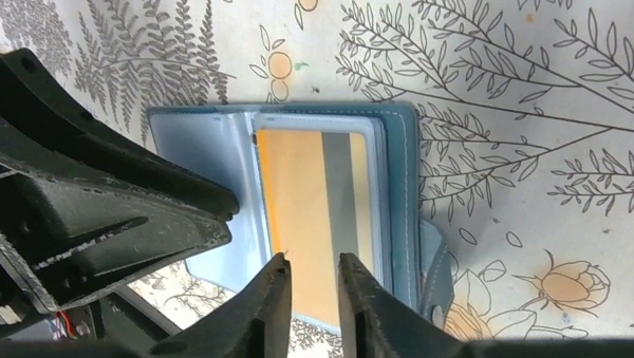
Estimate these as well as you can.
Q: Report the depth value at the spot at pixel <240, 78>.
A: 20.7 centimeters
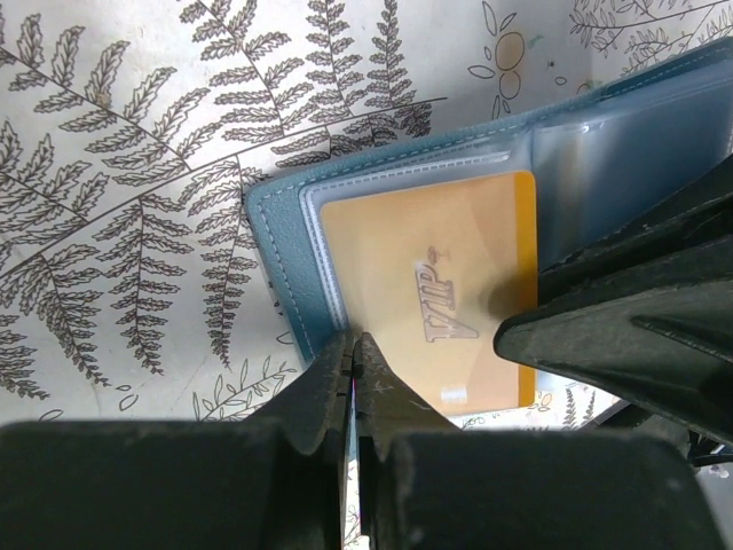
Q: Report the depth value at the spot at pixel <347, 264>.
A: 13.6 centimeters
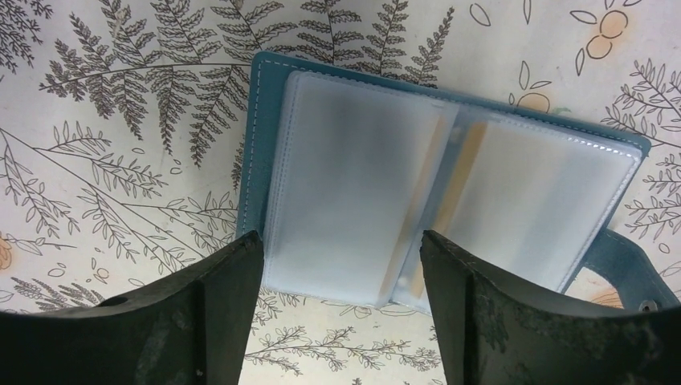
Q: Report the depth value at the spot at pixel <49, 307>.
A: 18.1 centimeters
